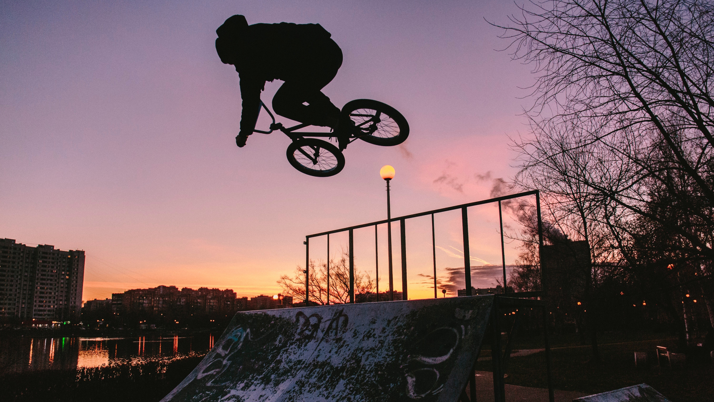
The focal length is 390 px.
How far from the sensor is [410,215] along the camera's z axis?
5.50 metres

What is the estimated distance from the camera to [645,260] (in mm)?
5289

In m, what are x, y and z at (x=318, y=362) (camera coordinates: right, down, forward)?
(-0.39, 1.67, 4.07)

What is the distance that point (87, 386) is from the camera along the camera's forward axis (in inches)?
475

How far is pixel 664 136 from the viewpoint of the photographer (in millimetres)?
3863

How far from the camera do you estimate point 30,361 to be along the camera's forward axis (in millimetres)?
43875

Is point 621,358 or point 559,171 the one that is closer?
point 559,171

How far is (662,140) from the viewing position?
13.4 feet

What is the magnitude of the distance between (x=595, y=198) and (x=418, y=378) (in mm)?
2791

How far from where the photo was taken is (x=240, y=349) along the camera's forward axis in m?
5.35

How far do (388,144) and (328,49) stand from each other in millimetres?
1702

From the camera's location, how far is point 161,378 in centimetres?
1366

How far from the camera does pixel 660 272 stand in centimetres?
583

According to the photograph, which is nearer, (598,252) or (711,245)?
(711,245)

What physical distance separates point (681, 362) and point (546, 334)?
12801 mm

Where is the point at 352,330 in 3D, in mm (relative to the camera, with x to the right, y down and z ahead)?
(-44, 1397, 4219)

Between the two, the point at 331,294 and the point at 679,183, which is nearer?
the point at 679,183

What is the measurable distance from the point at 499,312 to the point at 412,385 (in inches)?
45.6

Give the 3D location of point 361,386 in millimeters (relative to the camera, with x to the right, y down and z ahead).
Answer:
(42, 1600, 3387)

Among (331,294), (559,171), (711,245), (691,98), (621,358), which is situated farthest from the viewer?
(331,294)

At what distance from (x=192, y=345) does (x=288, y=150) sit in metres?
67.9

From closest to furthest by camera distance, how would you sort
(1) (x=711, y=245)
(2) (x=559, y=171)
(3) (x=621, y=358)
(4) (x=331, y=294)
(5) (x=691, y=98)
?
1. (5) (x=691, y=98)
2. (1) (x=711, y=245)
3. (2) (x=559, y=171)
4. (3) (x=621, y=358)
5. (4) (x=331, y=294)

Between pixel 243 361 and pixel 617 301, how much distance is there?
31.1ft
